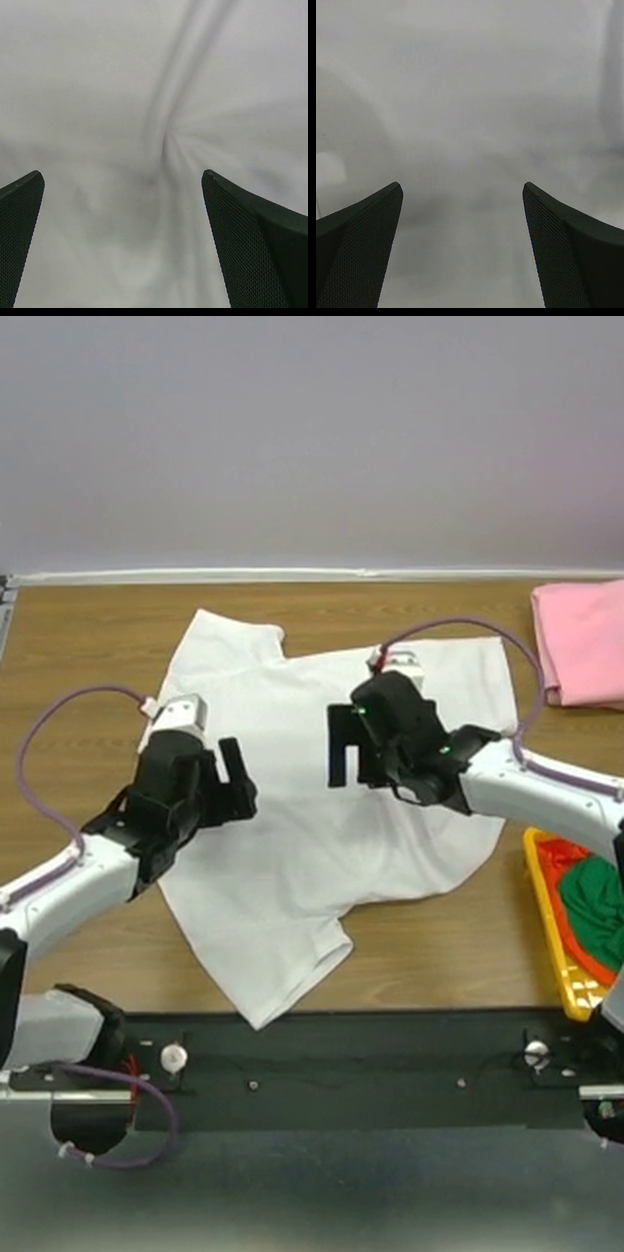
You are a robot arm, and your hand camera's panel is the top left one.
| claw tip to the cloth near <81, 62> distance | 12 cm |
